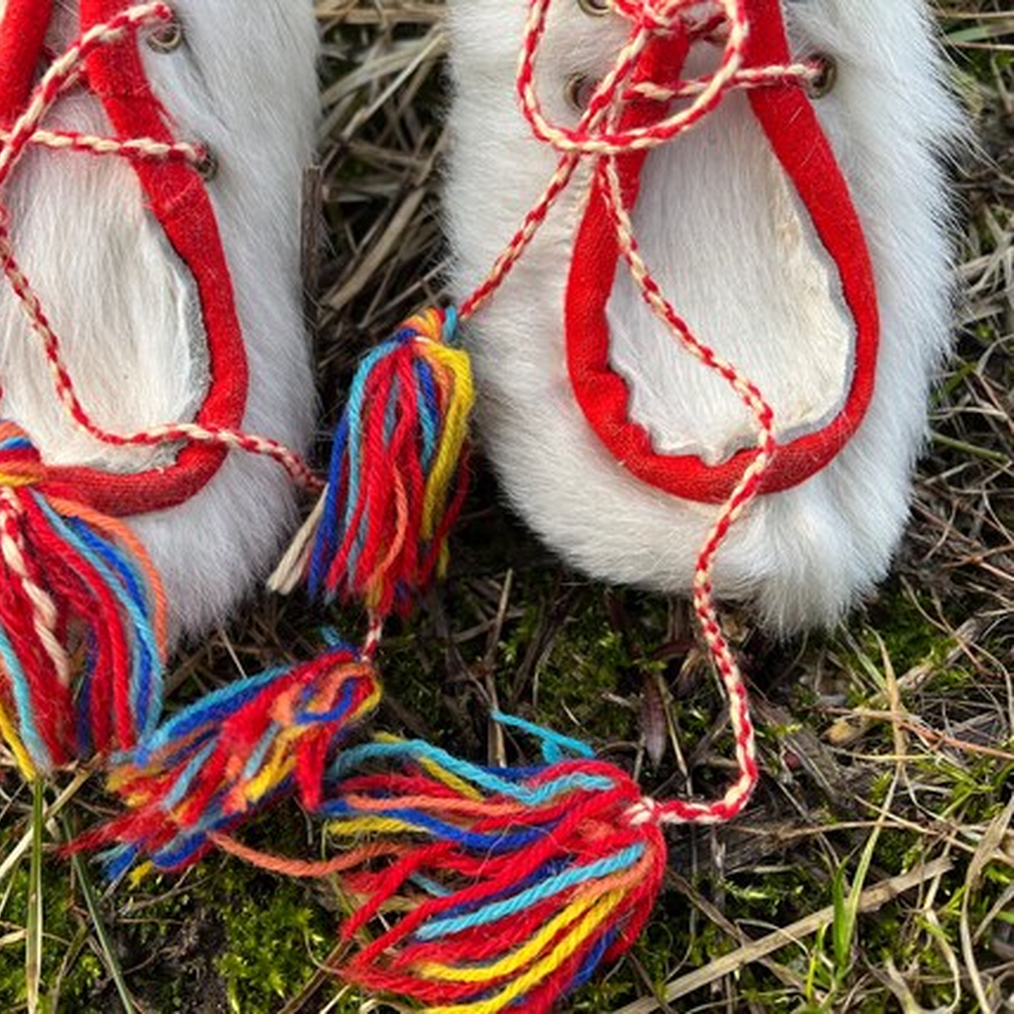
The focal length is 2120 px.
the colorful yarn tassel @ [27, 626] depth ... 44.9 cm
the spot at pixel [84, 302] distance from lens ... 49.0 cm
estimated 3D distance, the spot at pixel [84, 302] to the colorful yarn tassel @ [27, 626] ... 8.4 cm
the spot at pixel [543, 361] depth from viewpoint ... 50.0 cm
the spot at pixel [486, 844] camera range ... 47.2 cm
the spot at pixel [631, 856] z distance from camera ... 46.0 cm
